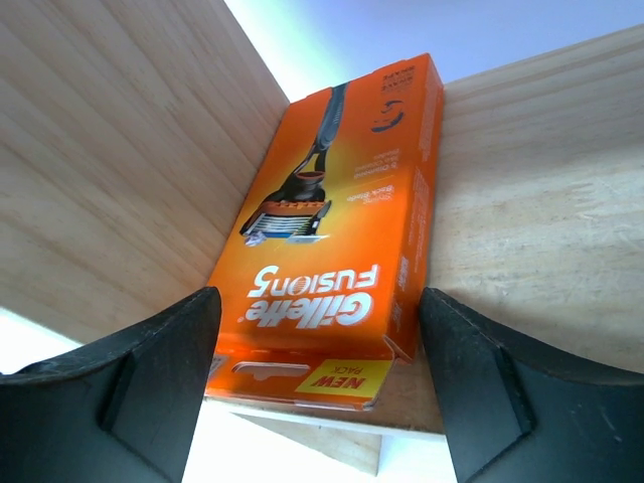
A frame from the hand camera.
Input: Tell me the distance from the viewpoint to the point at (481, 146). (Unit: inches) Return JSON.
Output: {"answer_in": 7.7}
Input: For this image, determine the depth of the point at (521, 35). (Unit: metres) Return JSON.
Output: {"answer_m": 0.264}
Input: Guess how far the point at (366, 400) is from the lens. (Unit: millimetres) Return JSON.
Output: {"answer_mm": 120}
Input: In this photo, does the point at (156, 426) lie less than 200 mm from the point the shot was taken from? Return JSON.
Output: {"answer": true}
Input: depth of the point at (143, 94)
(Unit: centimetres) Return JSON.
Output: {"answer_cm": 17.4}
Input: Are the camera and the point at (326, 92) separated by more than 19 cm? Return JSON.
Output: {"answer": true}
